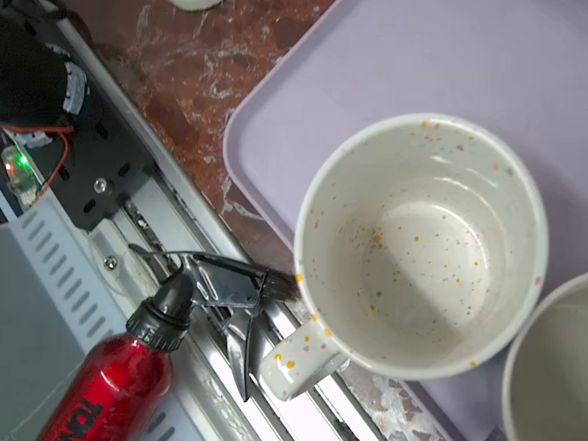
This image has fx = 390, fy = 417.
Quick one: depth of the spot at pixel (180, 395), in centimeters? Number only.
25.8
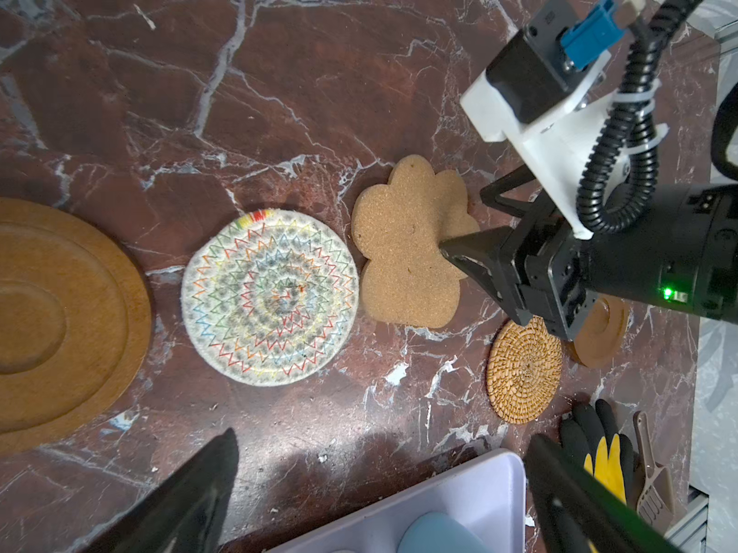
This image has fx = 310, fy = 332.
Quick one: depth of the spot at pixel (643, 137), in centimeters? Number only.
12.3
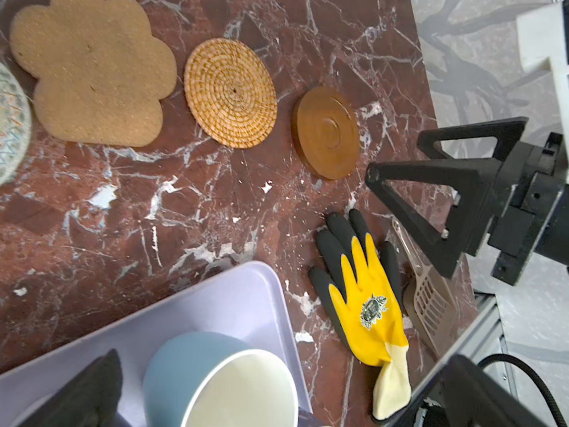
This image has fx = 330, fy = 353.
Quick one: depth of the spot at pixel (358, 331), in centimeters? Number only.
40.4
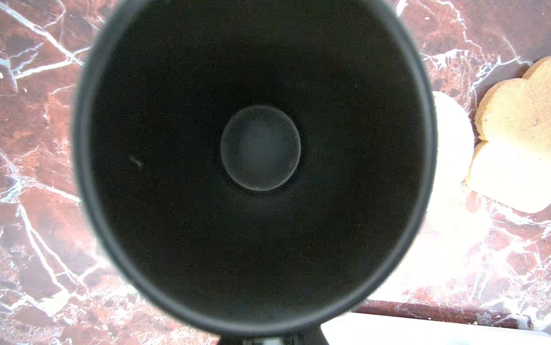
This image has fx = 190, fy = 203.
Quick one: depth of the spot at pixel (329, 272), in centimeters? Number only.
6.5
